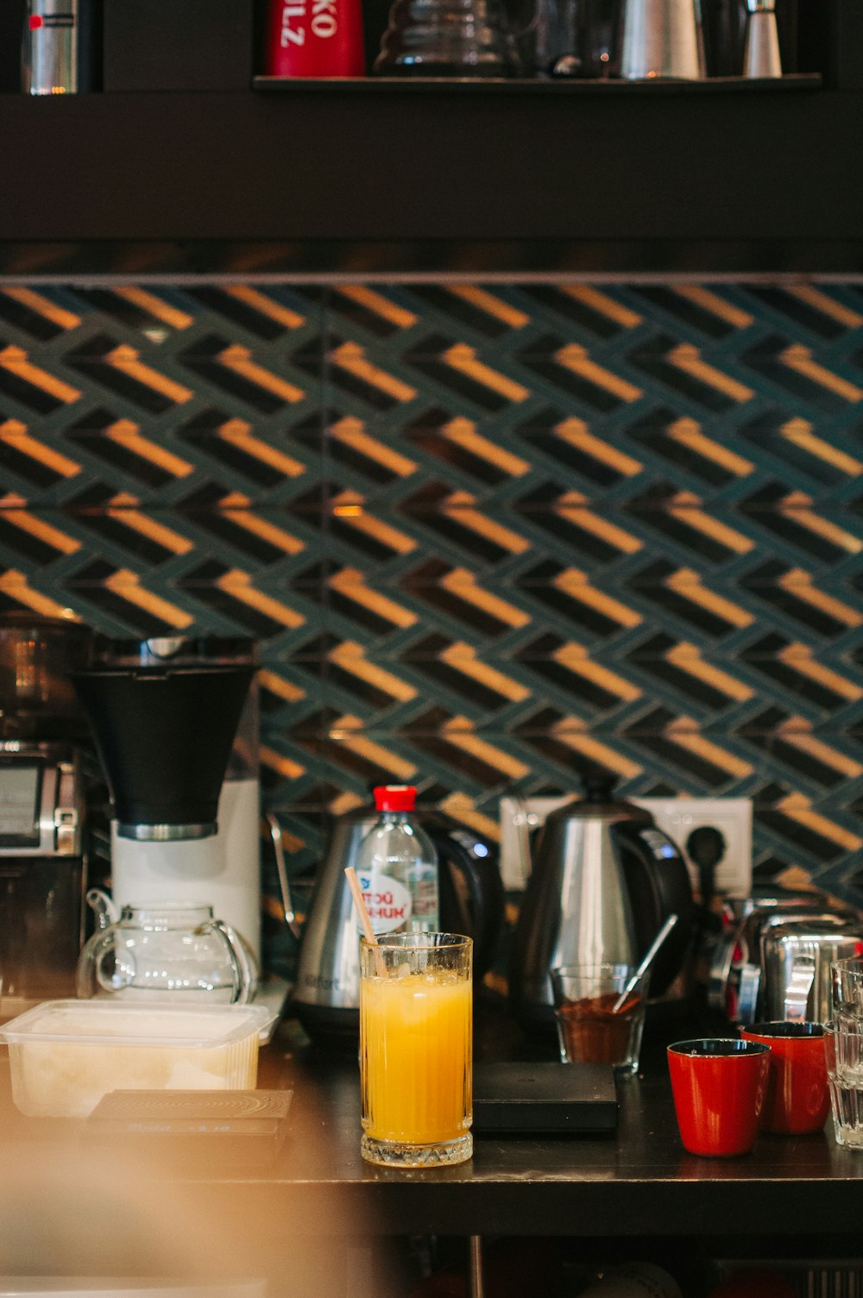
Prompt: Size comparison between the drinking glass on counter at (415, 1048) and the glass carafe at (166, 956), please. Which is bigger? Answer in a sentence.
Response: Comparing the real dimensions of the drinking glass on counter at (415, 1048) and the glass carafe at (166, 956), the bigger is the drinking glass on counter.

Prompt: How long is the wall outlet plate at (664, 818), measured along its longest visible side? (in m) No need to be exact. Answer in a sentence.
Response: At full length, the wall outlet plate at (664, 818) measures close to 0.2m.

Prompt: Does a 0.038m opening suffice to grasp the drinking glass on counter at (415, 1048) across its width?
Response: No

